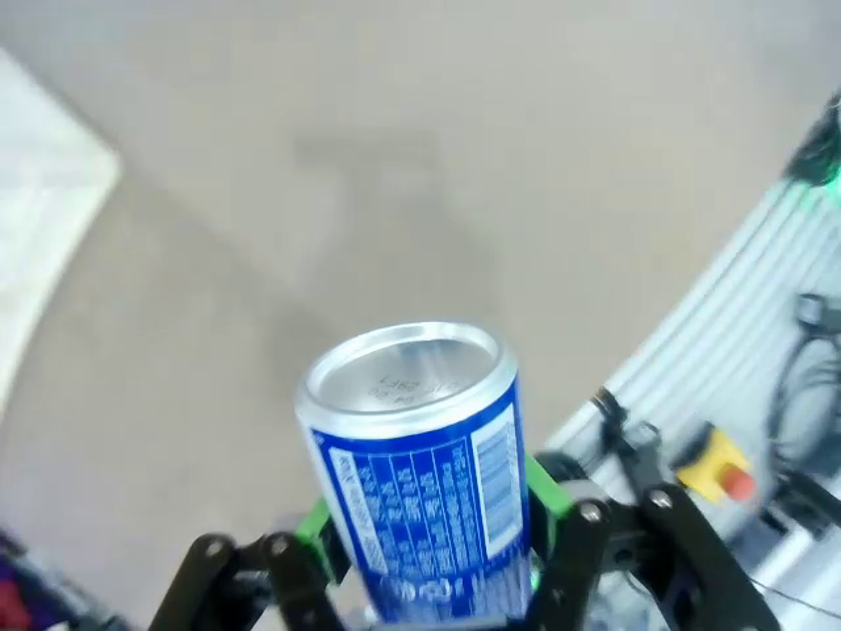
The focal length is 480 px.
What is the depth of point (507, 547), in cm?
10.7
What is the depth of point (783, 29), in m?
0.27
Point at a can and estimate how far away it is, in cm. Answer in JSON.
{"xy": [422, 480], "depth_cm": 9.4}
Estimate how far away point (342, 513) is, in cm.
10.3
